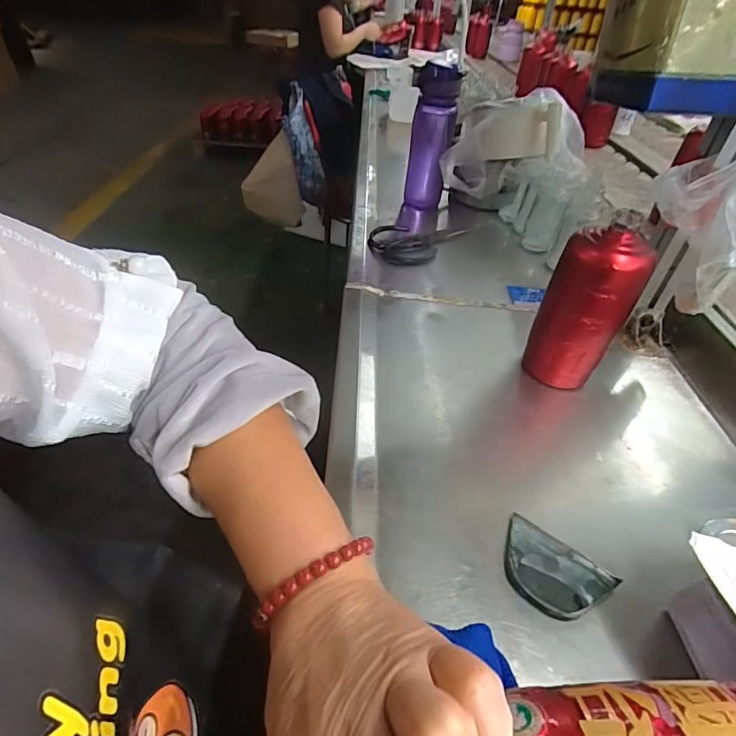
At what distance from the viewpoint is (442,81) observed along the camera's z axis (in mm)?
746

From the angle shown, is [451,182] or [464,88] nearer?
[451,182]

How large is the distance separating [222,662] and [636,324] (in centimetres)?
59.8

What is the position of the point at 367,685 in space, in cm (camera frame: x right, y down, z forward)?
(0.0, 11.4, 16.5)

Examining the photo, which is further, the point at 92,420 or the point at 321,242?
the point at 321,242

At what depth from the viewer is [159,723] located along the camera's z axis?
0.249 metres

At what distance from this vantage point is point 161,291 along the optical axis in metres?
0.274

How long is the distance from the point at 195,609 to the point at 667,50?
63.0 cm

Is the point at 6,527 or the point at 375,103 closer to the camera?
the point at 6,527

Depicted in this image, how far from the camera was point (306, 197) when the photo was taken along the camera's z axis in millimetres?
1445

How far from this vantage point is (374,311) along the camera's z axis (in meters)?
0.601

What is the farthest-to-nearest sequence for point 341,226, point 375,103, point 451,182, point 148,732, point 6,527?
point 341,226, point 375,103, point 451,182, point 148,732, point 6,527

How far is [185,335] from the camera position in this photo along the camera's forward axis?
11.18 inches

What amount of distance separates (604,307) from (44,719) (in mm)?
479

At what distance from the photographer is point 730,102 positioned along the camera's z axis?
0.430 m

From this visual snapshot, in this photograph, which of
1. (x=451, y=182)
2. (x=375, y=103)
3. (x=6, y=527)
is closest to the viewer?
(x=6, y=527)

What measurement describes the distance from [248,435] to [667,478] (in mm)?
399

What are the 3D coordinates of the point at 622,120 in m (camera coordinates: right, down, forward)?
(0.740, -0.717, 1.333)

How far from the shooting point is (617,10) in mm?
426

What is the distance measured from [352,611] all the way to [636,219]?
0.421 meters

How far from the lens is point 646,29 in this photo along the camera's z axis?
40.9cm

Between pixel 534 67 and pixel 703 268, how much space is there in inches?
58.56

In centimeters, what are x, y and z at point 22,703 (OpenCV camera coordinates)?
(-11.4, 11.1, 15.1)
